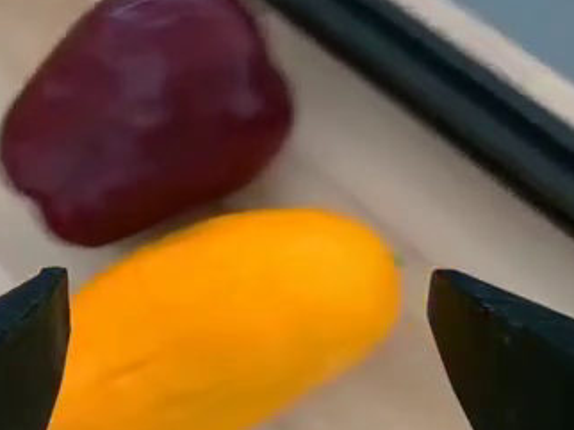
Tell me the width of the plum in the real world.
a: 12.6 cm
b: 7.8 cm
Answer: b
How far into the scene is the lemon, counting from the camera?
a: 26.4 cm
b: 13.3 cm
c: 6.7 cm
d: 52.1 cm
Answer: b
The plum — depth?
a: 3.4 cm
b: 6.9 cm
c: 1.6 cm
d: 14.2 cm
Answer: d
